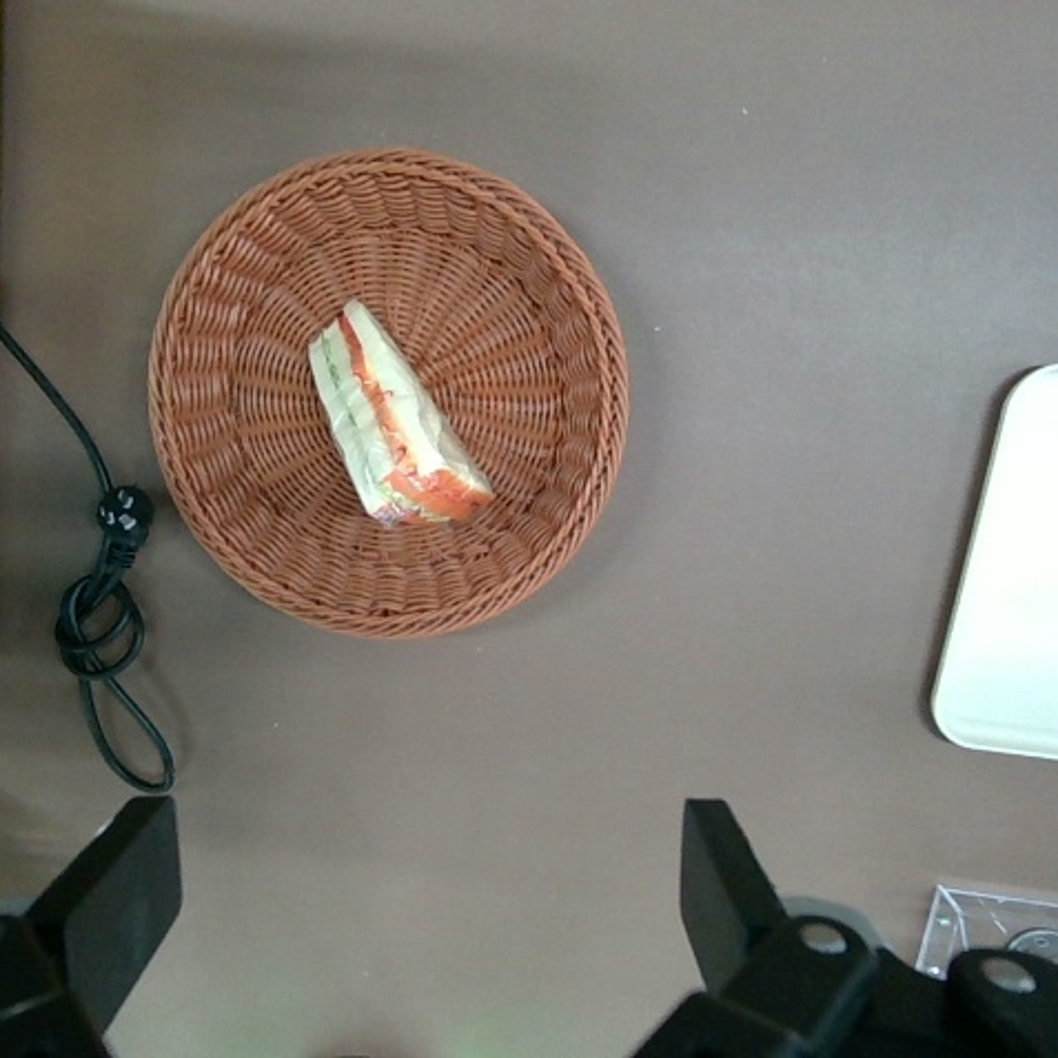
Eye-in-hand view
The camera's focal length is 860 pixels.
If the camera rolled a full turn around its lens axis, which side of the image would the round orange-brown wicker basket at (240, 291) be on, left or right?
left

Which thirds line could the round orange-brown wicker basket at (240, 291) reach without crossing the centre of the frame: left or right?
left

